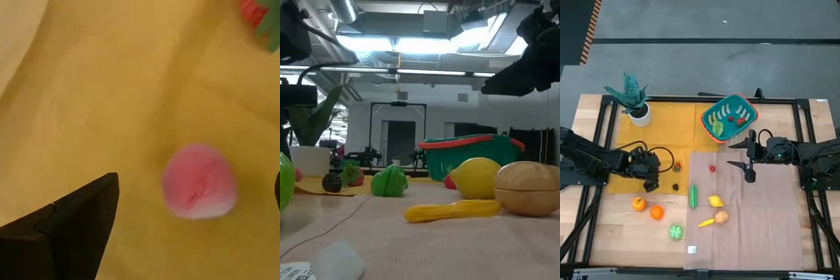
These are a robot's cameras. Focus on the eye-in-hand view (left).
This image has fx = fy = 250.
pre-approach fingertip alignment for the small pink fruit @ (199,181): 2 millimeters right, 7 millimeters up
